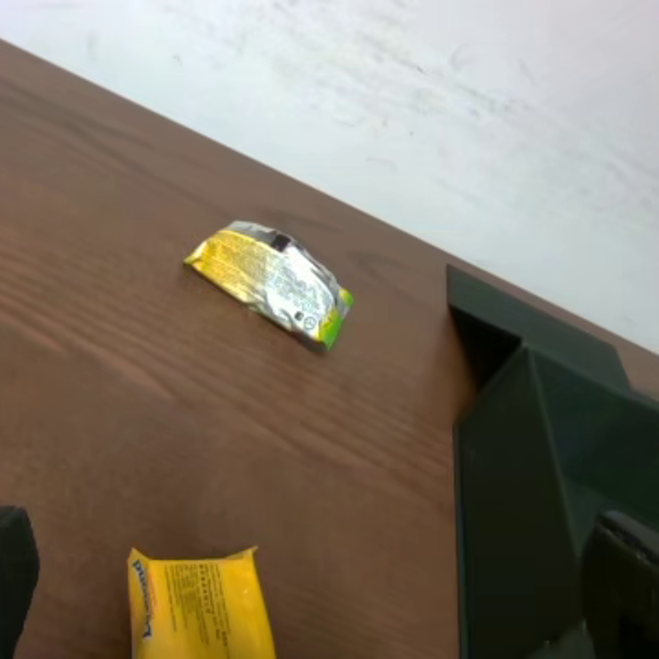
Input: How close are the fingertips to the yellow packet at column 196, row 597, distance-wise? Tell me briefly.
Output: The separation between the fingertips and the yellow packet at column 196, row 597 measures 0.144 m.
